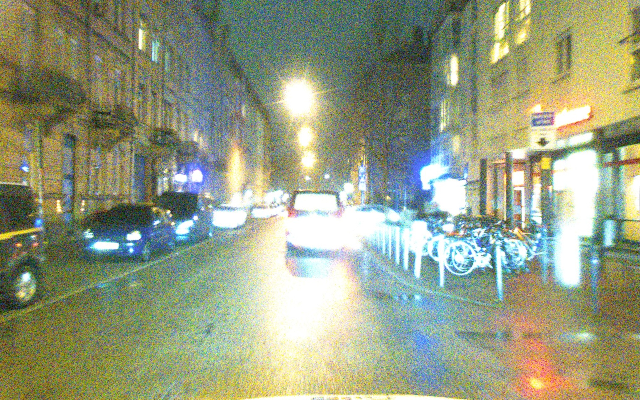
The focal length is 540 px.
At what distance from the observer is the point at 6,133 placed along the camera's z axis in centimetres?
1573

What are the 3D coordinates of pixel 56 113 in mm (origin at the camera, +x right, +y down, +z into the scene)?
(-8893, -2628, 17814)

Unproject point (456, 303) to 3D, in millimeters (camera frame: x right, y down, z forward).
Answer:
(2092, 1623, 8591)

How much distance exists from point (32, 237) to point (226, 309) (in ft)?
10.2

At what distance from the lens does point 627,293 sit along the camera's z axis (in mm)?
8876

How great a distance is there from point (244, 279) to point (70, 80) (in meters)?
13.5

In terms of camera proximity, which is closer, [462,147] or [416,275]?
[416,275]

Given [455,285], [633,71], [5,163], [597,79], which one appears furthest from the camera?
[5,163]

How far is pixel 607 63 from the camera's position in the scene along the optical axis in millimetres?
13425

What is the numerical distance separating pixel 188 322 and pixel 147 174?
2420 centimetres

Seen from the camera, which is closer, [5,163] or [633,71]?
[633,71]

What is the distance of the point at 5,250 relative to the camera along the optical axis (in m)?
7.57

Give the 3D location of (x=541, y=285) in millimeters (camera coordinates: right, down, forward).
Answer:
(3966, 1560, 9887)

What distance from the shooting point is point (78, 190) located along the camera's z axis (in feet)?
68.3

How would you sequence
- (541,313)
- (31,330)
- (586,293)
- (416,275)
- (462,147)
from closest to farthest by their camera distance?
1. (31,330)
2. (541,313)
3. (586,293)
4. (416,275)
5. (462,147)

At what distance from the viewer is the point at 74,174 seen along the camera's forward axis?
68.3 feet

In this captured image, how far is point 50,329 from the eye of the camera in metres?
6.82

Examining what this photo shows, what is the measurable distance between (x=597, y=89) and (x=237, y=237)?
22.1m

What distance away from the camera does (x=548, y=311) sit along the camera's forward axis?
26.1 ft

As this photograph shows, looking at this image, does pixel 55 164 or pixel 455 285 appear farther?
pixel 55 164

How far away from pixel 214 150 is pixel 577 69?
33.4m

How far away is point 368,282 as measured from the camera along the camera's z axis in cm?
1077

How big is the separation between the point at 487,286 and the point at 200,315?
5316mm
